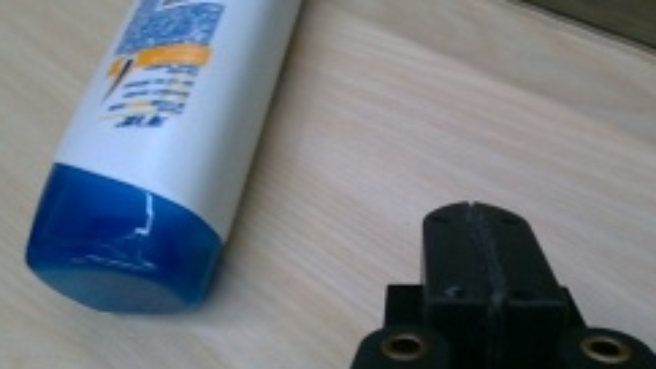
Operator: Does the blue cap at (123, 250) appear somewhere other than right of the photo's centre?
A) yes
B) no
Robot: A)
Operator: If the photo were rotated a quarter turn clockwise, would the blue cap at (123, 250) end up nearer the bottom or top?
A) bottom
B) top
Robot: B)
